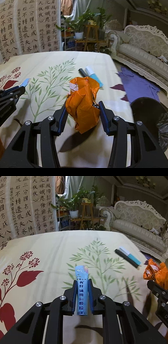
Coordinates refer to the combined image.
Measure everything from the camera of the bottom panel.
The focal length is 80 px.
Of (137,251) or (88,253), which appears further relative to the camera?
(137,251)

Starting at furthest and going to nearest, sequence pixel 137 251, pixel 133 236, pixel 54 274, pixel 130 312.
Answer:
pixel 133 236
pixel 137 251
pixel 54 274
pixel 130 312

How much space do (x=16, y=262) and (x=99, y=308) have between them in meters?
0.287

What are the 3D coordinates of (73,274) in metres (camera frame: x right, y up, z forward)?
(-0.024, -0.035, 0.183)

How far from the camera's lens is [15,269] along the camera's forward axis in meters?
0.180

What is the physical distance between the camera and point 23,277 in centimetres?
16.2

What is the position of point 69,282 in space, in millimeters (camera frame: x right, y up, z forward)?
(-31, -48, 167)

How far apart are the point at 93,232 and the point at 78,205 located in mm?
1135

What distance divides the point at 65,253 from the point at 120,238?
0.891 feet

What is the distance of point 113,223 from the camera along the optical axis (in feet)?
4.822

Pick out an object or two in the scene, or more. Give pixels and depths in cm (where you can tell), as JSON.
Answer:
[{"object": "slim light-blue sachet", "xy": [81, 274], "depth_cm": 13.2}, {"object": "orange bag", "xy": [158, 271]}, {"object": "floral tablecloth", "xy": [42, 253], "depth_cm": 24.1}]

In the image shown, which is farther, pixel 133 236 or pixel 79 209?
pixel 133 236

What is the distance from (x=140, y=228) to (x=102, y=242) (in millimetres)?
1487

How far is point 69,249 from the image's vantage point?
263 mm

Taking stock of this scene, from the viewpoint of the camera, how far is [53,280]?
0.550 feet

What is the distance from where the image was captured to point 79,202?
42.88 inches

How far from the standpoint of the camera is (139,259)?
234mm

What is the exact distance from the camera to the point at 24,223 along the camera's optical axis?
671mm
